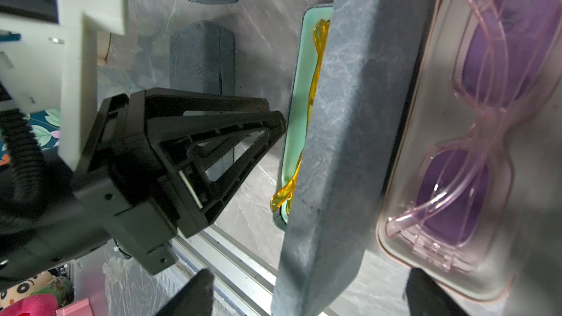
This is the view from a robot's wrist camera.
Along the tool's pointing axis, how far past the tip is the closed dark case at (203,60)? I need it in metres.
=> about 0.158 metres
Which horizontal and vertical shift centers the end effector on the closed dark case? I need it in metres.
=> 0.087 metres to the left; 0.058 metres up
